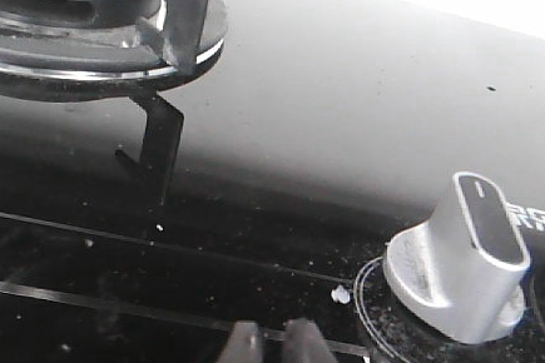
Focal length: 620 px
### Where in the image can you see the silver knob?
(x=464, y=254)

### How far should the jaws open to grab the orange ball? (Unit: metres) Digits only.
not found

